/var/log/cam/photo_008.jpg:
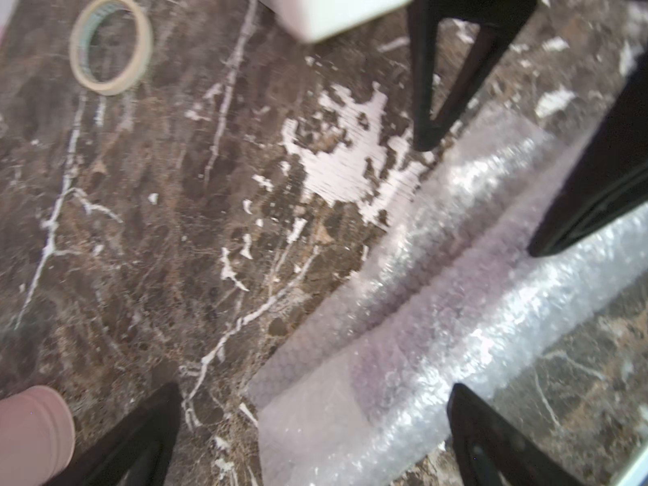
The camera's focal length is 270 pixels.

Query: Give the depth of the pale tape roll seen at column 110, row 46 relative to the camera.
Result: Along the camera's viewing axis, the pale tape roll seen at column 110, row 46 is 0.27 metres out.
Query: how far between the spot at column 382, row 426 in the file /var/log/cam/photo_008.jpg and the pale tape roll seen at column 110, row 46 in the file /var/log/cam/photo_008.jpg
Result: Taking depth into account, the spot at column 382, row 426 in the file /var/log/cam/photo_008.jpg and the pale tape roll seen at column 110, row 46 in the file /var/log/cam/photo_008.jpg are 0.40 metres apart.
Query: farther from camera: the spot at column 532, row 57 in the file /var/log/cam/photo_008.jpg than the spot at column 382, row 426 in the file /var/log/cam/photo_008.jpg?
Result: yes
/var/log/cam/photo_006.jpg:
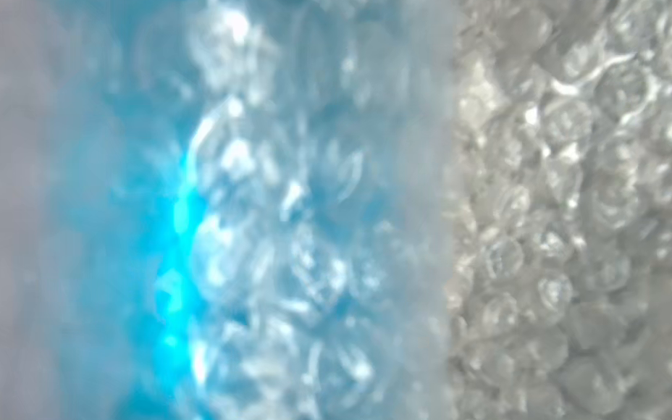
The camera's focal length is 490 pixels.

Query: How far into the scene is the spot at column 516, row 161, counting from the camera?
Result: The distance between the lens and the spot at column 516, row 161 is 0.13 metres.
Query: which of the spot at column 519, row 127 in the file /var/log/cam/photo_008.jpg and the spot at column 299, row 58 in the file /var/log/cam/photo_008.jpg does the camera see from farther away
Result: Comparing the spot at column 299, row 58 in the file /var/log/cam/photo_008.jpg and the spot at column 519, row 127 in the file /var/log/cam/photo_008.jpg, the more distant object is the spot at column 299, row 58 in the file /var/log/cam/photo_008.jpg.
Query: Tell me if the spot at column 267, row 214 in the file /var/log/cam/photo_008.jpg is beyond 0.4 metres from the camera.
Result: no
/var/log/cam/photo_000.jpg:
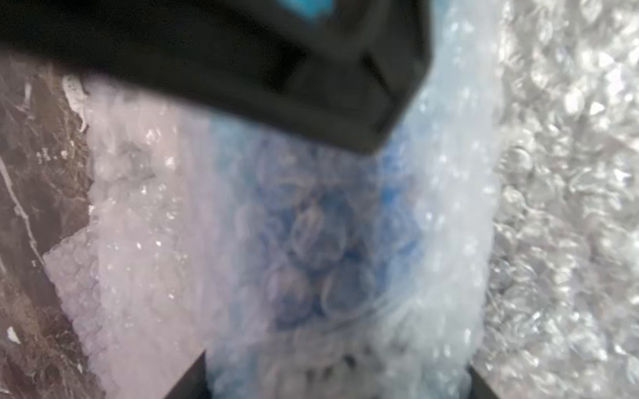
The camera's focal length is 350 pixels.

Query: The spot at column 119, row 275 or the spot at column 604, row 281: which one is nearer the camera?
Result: Looking at the spot at column 119, row 275 and the spot at column 604, row 281, the camera sits closer to the spot at column 604, row 281.
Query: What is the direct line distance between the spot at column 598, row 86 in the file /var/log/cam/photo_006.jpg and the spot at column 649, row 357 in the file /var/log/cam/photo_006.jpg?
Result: The segment joining the spot at column 598, row 86 in the file /var/log/cam/photo_006.jpg and the spot at column 649, row 357 in the file /var/log/cam/photo_006.jpg has a length of 0.06 metres.
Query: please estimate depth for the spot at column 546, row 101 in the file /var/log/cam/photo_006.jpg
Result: As far as I can tell, the spot at column 546, row 101 in the file /var/log/cam/photo_006.jpg is 0.13 metres from the camera.
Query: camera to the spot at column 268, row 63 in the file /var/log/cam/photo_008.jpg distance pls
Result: The distance between the camera and the spot at column 268, row 63 in the file /var/log/cam/photo_008.jpg comes out to 0.24 metres.
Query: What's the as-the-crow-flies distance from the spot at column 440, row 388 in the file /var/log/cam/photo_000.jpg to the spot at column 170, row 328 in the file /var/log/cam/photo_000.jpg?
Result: The vector from the spot at column 440, row 388 in the file /var/log/cam/photo_000.jpg to the spot at column 170, row 328 in the file /var/log/cam/photo_000.jpg has a length of 0.13 metres.
